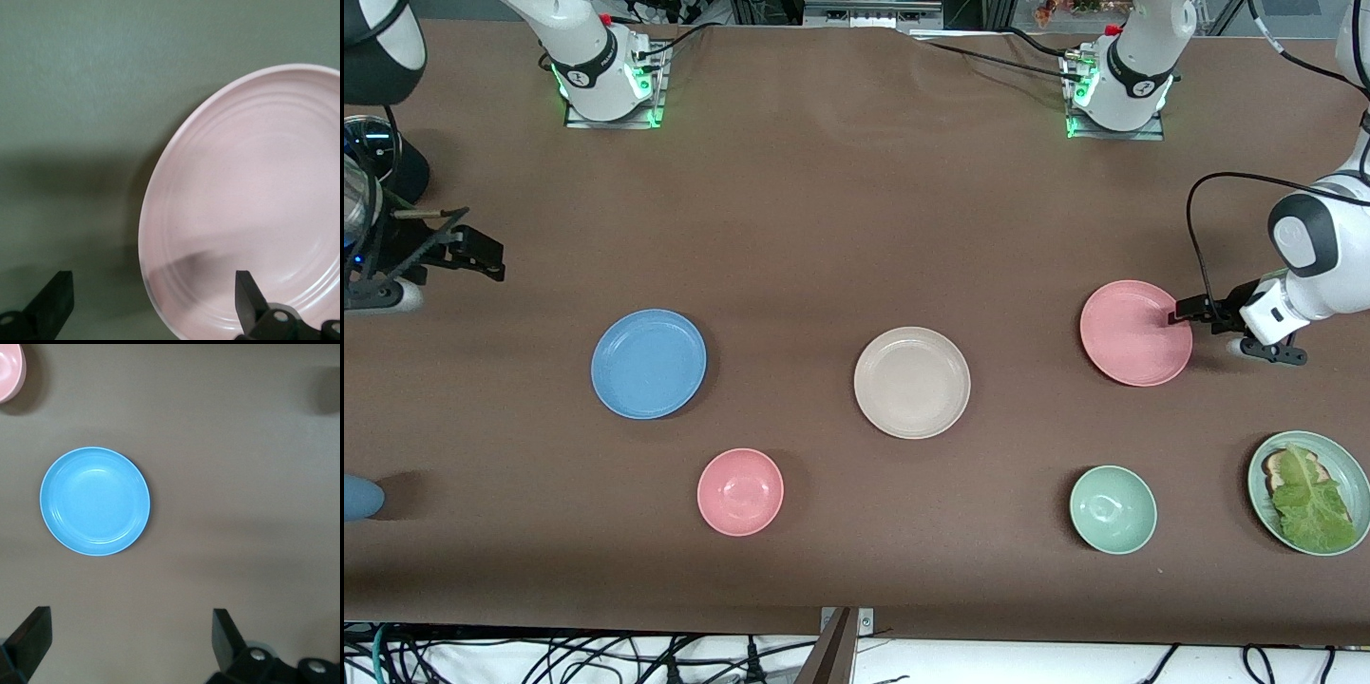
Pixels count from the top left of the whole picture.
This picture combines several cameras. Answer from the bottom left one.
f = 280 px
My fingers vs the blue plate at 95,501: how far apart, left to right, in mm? 93 left
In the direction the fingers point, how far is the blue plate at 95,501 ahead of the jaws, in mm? 356
